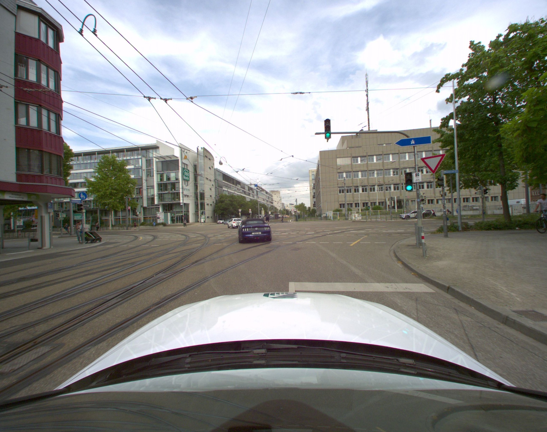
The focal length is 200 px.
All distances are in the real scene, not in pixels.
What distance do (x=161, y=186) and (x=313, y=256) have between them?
2861 inches

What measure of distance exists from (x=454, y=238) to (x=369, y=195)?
58066 mm

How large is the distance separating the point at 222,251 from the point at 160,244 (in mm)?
5999

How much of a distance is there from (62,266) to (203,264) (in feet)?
16.9

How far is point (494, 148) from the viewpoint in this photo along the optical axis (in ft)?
44.1

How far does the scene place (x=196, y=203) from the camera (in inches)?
2785

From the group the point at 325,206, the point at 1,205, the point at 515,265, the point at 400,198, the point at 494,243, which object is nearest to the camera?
the point at 515,265

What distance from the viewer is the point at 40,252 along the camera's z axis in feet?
37.3

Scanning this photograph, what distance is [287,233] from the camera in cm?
1615

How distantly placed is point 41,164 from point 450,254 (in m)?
21.2

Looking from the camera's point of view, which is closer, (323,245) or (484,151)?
(323,245)

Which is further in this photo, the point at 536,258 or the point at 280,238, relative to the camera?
the point at 280,238

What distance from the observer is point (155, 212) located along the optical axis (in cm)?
5624

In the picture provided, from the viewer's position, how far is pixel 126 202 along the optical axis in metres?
42.8

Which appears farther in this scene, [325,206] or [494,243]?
[325,206]

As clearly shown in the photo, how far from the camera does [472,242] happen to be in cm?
810

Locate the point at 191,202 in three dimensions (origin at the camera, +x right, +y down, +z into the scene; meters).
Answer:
(-28.58, -3.94, 68.18)

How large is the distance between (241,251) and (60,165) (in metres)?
14.4

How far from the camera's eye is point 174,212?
218 ft

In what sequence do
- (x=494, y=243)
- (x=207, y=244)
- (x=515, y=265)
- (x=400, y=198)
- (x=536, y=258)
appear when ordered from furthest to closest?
(x=400, y=198)
(x=207, y=244)
(x=494, y=243)
(x=536, y=258)
(x=515, y=265)

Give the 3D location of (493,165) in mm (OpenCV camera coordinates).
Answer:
(14945, -3335, 14121)

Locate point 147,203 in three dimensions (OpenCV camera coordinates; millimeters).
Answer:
(-43160, -3759, 68166)

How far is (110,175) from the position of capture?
41121 mm
